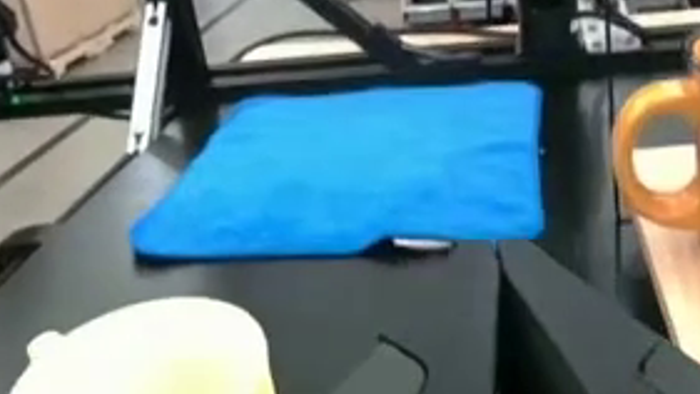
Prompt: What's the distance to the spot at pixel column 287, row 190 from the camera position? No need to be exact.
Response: 59 cm.

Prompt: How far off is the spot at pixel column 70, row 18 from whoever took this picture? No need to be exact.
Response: 397 cm.

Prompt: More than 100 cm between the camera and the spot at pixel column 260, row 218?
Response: No.

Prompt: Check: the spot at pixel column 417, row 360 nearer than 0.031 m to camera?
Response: No.

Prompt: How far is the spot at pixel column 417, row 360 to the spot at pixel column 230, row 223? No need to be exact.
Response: 49 cm.

